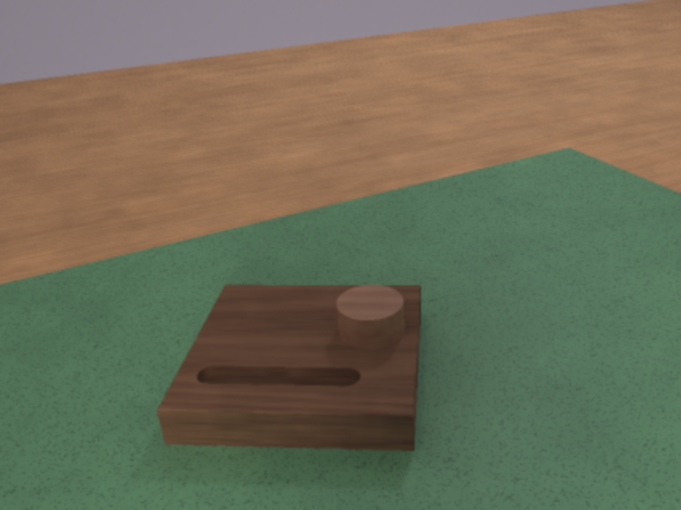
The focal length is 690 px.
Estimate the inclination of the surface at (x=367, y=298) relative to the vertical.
around 90°
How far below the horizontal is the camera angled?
around 28°
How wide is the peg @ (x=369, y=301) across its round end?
around 3 centimetres
